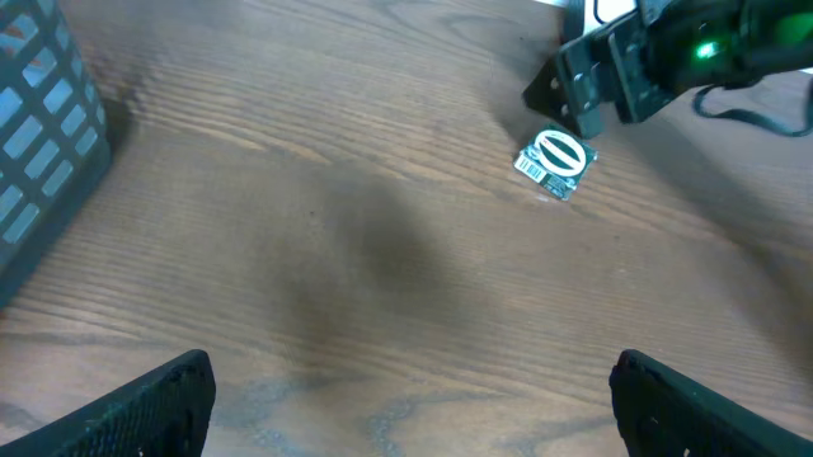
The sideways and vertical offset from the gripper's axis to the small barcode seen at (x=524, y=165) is 11.7 cm to the right and 5.7 cm down.
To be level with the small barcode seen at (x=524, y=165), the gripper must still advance 34.0 cm.
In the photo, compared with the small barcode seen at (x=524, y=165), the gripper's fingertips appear lower.
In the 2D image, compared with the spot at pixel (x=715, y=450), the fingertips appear higher.
